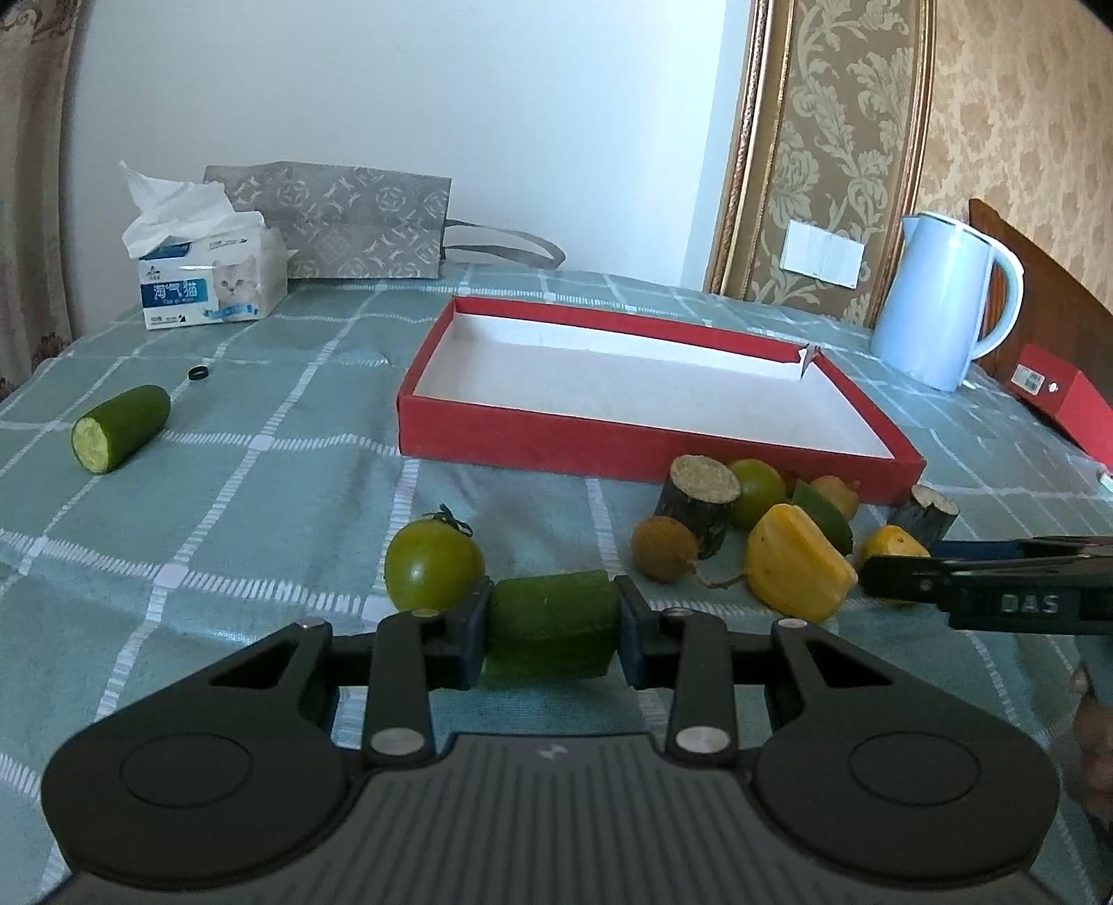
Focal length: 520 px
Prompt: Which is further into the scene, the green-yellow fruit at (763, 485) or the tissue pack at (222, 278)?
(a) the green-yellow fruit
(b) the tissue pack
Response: b

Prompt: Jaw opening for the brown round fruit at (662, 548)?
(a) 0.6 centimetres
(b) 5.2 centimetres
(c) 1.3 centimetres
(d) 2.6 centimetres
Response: d

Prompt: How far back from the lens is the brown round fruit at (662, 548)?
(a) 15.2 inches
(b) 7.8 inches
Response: b

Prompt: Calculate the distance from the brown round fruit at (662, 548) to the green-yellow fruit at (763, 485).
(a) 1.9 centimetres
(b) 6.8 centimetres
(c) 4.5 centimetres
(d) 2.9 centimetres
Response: b

